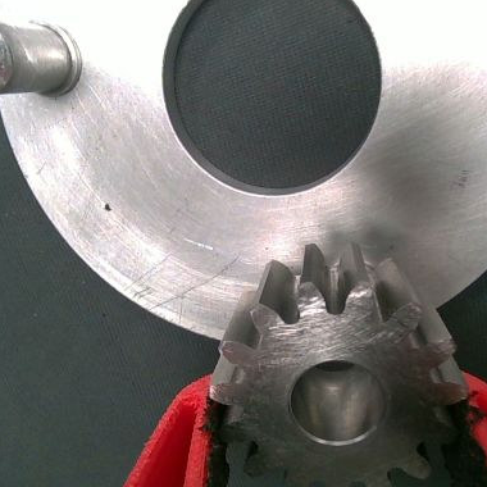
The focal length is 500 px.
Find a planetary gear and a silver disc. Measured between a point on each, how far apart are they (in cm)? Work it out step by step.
Planetary gear: at (336, 383), depth ≈ 8.6 cm
Silver disc: at (477, 198), depth ≈ 11.5 cm
Gap across the image ≈ 5.1 cm
Depth gap = 11.5 - 8.6 = 2.9 cm
Total distance = sqrt(gap across the image^2 + depth gap^2) = sqrt(5.1^2 + 2.9^2) = 5.9 cm
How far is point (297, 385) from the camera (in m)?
0.084
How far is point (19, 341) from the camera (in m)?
0.151
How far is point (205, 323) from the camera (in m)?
0.134
